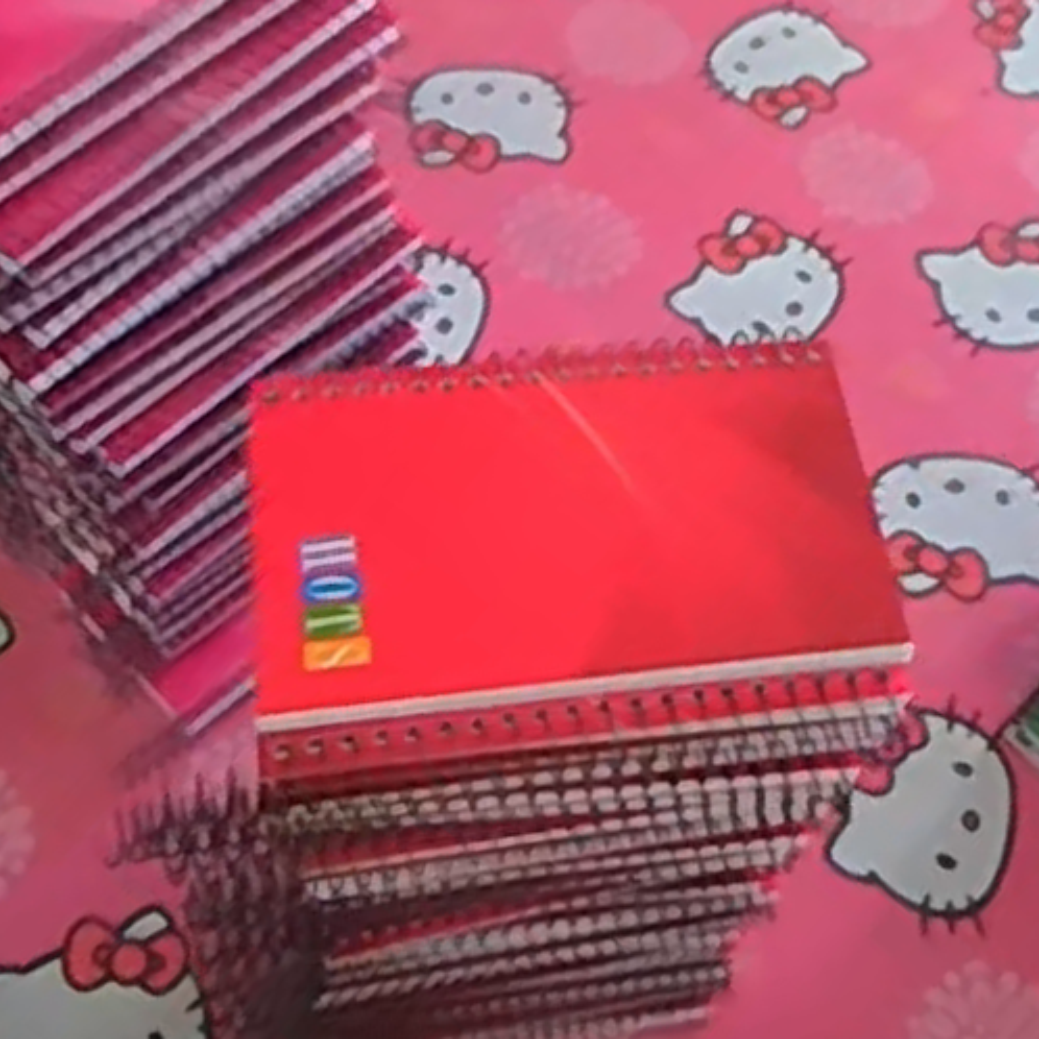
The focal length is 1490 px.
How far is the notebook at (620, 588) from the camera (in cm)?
31.3
